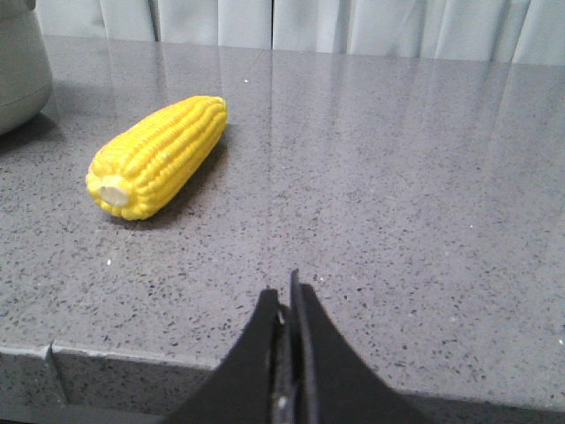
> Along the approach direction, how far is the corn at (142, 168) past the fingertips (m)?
0.143
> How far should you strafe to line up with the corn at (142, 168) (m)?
0.083 left
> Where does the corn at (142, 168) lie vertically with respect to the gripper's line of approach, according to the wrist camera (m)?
0.001 up
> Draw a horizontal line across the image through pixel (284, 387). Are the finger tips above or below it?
above
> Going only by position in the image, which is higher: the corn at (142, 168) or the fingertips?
the corn at (142, 168)
